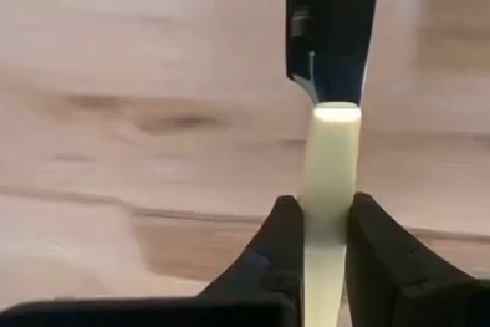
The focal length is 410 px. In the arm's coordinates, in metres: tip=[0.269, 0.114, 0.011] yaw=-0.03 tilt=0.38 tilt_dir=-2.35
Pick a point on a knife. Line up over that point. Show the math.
Knife: at (330, 153)
Going straight down, the gripper lands at: (331, 162)
Error right in the picture ~ 0.002 m
Error up in the picture ~ 0.023 m
Picture right, in the arm's axes = (cos(yaw), sin(yaw)) = (cos(-0.03), sin(-0.03)) = (1.000, -0.030)
Picture up, in the arm's axes = (-sin(yaw), cos(yaw)) = (0.030, 1.000)
Move = error right * picture right + error up * picture up = 0.002 * (1.000, -0.030) + 0.023 * (0.030, 1.000) = (0.003, 0.023) m
Goal = tip + move = (0.269, 0.114) + (0.003, 0.023) = (0.272, 0.137) m
Length of the move = sqrt(0.003**2 + 0.023**2) = 0.023 m
Lined up before the move (within 0.02 m)? 0.023 >= 0.02, so no
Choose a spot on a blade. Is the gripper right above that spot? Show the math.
Blade: at (330, 3)
Going straight down, the gripper lands at: (331, 162)
Error right in the picture ~ -0.003 m
Error up in the picture ~ 0.053 m
Picture right, in the arm's axes = (cos(yaw), sin(yaw)) = (cos(-0.03), sin(-0.03)) = (1.000, -0.030)
Picture up, in the arm's axes = (-sin(yaw), cos(yaw)) = (0.030, 1.000)
Move = error right * picture right + error up * picture up = -0.003 * (1.000, -0.030) + 0.053 * (0.030, 1.000) = (-0.001, 0.053) m
Goal = tip + move = (0.269, 0.114) + (-0.001, 0.053) = (0.268, 0.167) m
Length of the move = sqrt((-0.001)**2 + 0.053**2) = 0.053 m
Lined up (within 0.02 m)? 0.053 >= 0.02, so no
